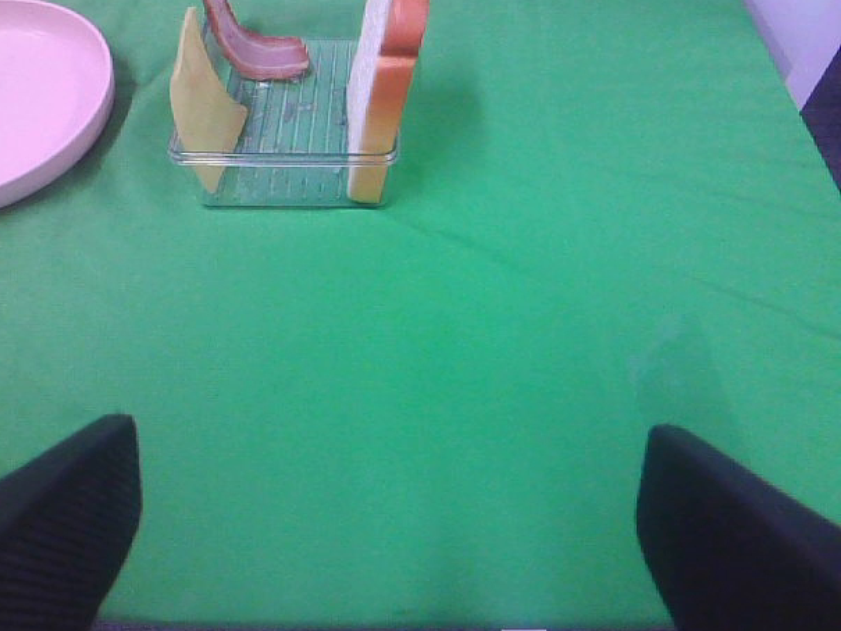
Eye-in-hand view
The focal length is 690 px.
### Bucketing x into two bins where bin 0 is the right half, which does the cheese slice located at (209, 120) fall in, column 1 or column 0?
column 1

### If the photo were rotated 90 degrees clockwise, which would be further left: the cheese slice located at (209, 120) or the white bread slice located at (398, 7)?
the cheese slice

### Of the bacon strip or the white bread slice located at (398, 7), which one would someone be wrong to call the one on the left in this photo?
the white bread slice

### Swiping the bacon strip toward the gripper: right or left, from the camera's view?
right

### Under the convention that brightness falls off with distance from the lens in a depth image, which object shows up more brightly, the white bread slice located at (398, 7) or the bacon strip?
the white bread slice

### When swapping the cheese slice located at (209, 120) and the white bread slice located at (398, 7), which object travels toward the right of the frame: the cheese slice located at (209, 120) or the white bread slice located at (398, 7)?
the cheese slice

